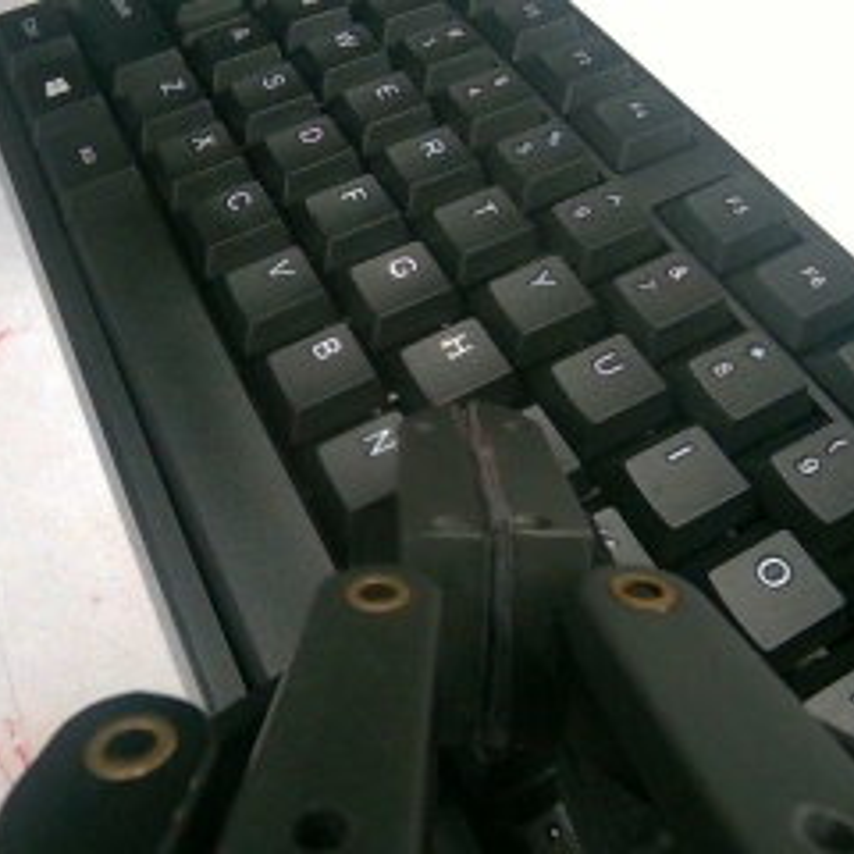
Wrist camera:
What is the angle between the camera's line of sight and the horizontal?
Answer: 60 degrees
